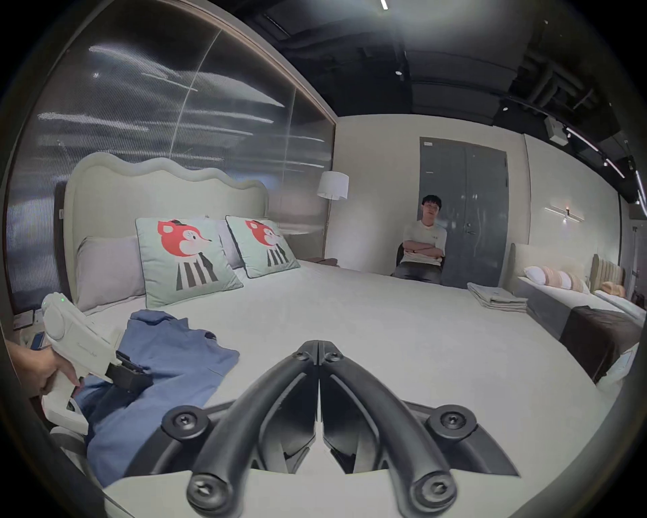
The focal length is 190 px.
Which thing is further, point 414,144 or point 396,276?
point 414,144

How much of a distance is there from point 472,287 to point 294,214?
1890 millimetres

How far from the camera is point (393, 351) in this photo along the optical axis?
425 mm

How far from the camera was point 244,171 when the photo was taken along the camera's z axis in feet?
4.523

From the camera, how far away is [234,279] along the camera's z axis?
0.762m

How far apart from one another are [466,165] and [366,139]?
157.6 cm

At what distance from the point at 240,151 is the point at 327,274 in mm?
1186

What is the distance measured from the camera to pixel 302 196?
2.278 metres

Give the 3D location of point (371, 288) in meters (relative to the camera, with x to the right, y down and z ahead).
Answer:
(0.239, 0.144, 0.935)

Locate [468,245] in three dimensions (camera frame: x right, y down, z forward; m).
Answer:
(2.032, -0.206, 2.194)

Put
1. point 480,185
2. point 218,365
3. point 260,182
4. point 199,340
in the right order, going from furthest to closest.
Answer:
1. point 480,185
2. point 260,182
3. point 199,340
4. point 218,365

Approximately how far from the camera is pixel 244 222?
3.446 ft

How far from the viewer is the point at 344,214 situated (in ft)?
9.343

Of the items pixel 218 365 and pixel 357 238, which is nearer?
pixel 218 365

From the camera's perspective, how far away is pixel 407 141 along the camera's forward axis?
232.9 cm

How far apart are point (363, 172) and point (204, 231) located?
253.6 cm

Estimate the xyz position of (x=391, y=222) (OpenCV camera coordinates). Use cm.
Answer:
(96.1, -54.0, 259.1)

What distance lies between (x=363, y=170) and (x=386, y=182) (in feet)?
1.314

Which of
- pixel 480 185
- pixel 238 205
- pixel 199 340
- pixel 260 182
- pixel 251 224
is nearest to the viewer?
pixel 199 340

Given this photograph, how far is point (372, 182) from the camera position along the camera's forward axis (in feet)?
8.621

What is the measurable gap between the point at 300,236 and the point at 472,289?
6.299 ft

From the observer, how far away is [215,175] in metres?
1.109

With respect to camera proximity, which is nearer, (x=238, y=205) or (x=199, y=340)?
(x=199, y=340)
